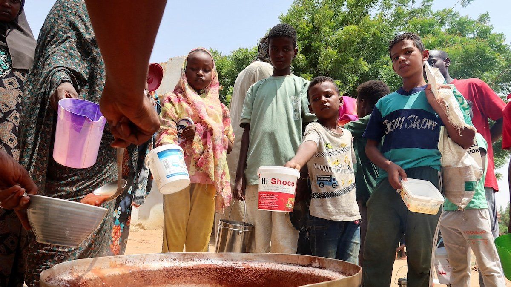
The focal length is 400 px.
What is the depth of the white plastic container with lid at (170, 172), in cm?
247.1
